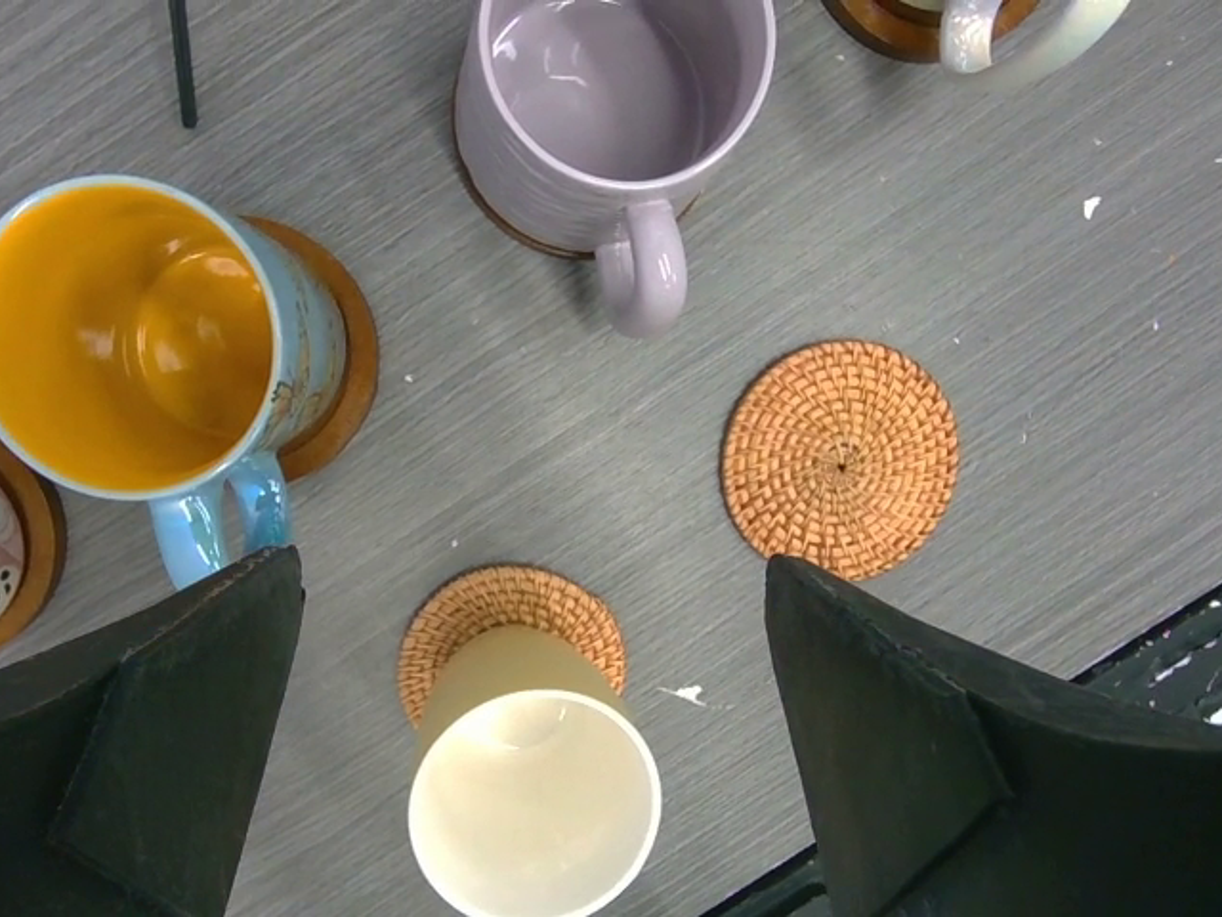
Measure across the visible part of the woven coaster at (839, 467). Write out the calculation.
True span ≈ 10.7 cm
Edge pixels: (729, 423), (951, 487)
Span in the image = √((951 − 729)² + (487 − 423)²) = 231 px
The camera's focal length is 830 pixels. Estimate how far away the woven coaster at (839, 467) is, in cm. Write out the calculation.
Depth = focal length × true span / span in the image = 830 × 10.7 / 231 = 38.4 cm
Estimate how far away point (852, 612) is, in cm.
10.8
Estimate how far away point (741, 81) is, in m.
0.263
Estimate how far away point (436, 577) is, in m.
0.359
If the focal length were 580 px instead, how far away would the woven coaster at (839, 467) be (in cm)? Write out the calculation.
Depth = focal length × true span / span in the image = 580 × 10.7 / 231 = 26.9 cm
